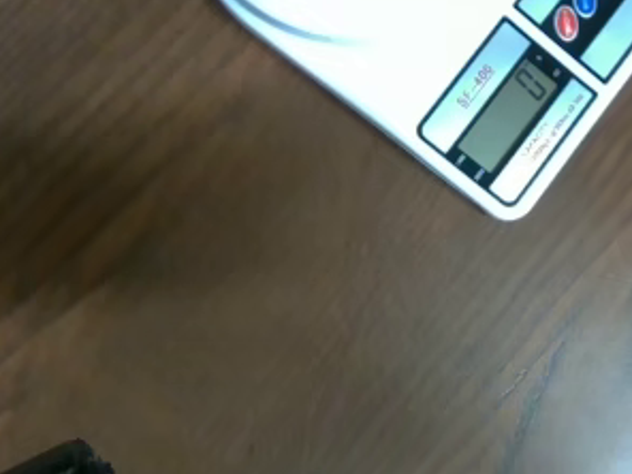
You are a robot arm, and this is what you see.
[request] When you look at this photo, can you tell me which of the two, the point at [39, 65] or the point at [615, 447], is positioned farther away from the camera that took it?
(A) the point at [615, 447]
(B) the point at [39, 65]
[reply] B
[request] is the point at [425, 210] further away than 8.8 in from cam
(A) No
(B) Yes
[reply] B
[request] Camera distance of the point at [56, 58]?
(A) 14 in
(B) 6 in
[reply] A
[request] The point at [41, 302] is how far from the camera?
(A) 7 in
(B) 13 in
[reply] B
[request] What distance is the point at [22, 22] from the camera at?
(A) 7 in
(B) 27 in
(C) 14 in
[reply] C
